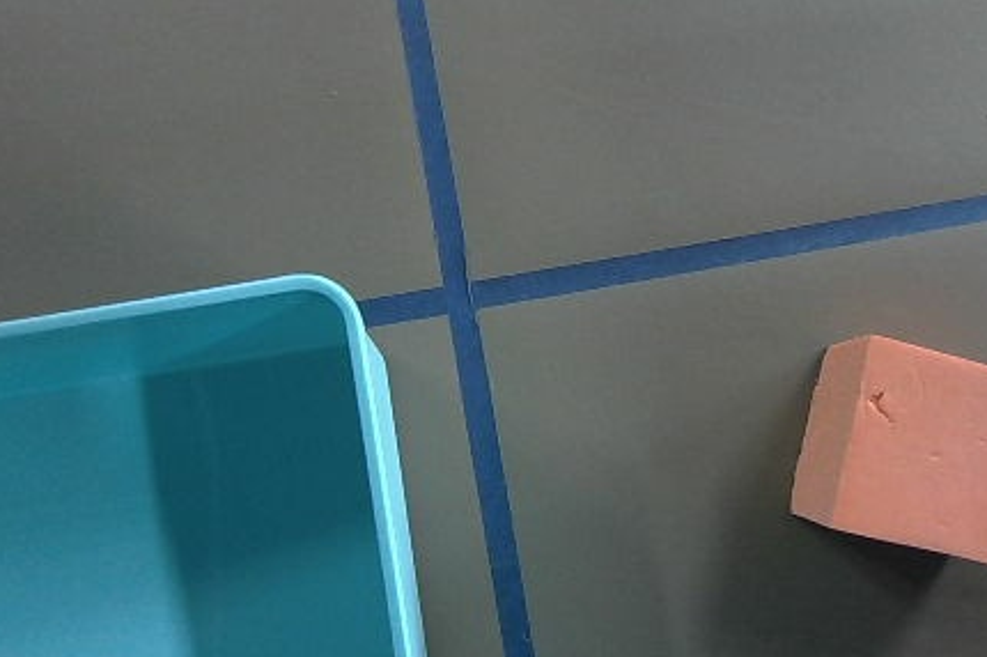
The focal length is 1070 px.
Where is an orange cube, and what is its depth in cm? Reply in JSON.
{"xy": [928, 439], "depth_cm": 32.9}
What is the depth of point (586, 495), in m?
0.37
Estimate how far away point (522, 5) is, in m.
0.39
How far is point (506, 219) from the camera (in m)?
0.38
